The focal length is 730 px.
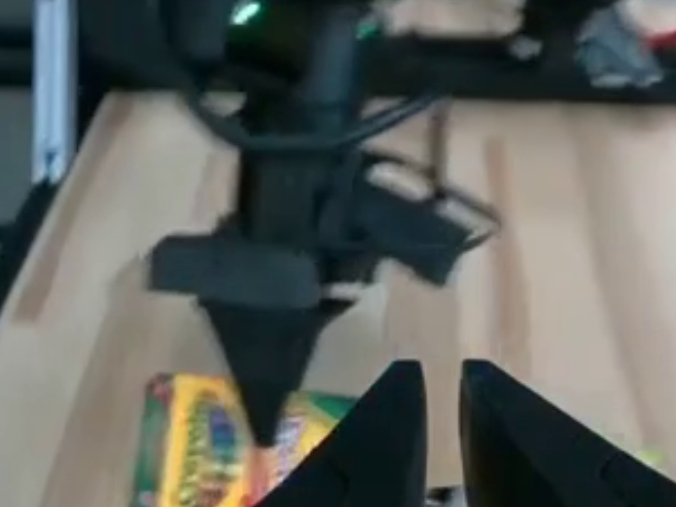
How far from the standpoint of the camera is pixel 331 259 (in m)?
0.332

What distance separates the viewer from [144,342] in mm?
432

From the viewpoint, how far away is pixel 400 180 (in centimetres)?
52.7

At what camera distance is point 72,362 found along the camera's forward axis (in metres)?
0.425

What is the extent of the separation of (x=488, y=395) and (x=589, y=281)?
1.286 feet

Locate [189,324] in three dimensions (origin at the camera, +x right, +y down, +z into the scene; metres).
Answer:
(-0.087, 0.042, 0.440)

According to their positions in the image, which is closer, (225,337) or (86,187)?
(225,337)

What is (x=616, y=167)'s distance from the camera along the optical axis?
0.534m

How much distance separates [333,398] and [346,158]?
140 mm

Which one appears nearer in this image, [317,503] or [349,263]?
[317,503]

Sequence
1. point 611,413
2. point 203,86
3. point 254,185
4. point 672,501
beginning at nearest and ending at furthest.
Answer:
point 672,501 → point 203,86 → point 254,185 → point 611,413

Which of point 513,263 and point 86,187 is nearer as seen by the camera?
point 513,263

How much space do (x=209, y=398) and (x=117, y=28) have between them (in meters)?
0.194

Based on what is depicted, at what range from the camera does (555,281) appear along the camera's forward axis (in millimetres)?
457

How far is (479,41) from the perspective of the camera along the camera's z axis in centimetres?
61.3

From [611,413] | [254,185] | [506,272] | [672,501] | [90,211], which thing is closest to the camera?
[672,501]

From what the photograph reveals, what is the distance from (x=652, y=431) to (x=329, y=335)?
18.8 centimetres

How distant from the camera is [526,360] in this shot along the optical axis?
0.416 meters

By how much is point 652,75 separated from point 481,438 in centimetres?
56.4

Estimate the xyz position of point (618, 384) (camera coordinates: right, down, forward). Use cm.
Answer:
(15.9, 7.4, 40.2)

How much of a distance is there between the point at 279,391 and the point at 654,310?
0.248m

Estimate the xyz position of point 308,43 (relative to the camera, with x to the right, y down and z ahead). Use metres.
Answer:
(-0.011, -0.082, 0.289)

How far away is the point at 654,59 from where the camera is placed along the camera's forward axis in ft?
1.939
